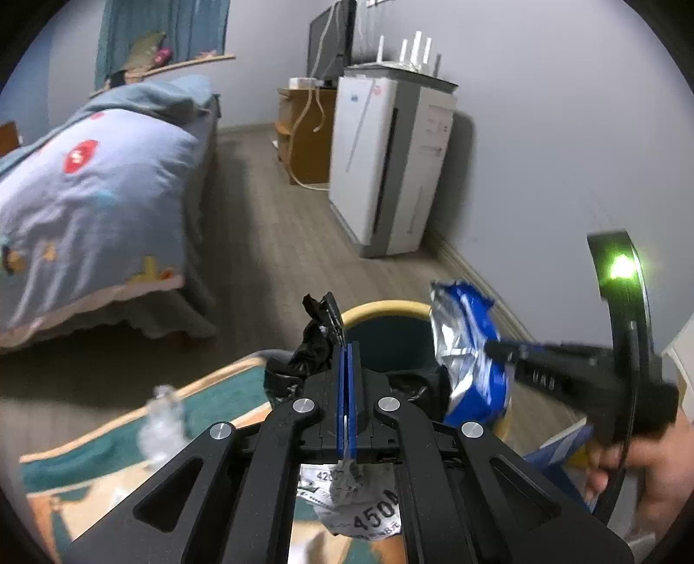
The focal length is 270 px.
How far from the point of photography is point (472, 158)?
0.663 m

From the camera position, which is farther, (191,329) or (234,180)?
(234,180)

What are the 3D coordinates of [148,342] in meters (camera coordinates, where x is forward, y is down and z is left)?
(0.538, 0.143, 0.512)

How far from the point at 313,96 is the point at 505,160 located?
0.866 meters

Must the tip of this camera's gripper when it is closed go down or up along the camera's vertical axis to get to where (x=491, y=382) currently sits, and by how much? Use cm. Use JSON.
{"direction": "down", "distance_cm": 4.4}

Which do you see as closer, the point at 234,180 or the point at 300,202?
the point at 300,202

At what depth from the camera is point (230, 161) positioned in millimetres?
1522

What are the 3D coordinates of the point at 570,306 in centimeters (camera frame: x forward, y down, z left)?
(46.5, 4.6, -52.4)

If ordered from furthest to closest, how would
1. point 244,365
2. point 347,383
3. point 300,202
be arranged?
point 300,202, point 244,365, point 347,383

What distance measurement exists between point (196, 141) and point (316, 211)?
76.1 centimetres

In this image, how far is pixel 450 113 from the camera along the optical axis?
597 mm

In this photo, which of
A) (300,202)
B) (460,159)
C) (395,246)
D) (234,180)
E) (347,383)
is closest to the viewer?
(347,383)

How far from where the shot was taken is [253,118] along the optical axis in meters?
2.243

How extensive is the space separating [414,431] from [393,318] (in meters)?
0.311

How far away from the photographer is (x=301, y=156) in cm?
116.2

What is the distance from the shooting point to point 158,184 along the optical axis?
0.273 metres

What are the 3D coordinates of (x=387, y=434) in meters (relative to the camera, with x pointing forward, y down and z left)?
(0.066, 0.041, -0.011)

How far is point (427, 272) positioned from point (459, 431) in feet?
2.747

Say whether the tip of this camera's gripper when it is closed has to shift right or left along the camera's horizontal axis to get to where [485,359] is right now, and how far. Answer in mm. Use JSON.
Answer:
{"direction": "right", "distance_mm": 119}

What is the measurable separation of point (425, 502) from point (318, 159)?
4.383 feet

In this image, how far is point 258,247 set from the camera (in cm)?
86.5

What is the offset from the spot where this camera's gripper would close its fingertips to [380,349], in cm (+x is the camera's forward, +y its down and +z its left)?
(27.3, 6.2, -5.1)

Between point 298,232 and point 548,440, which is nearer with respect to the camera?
point 548,440

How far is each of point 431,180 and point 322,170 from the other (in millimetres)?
673

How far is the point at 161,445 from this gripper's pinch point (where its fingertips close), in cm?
21.3

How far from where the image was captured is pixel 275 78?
6.572 ft

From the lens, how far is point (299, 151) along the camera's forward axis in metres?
1.140
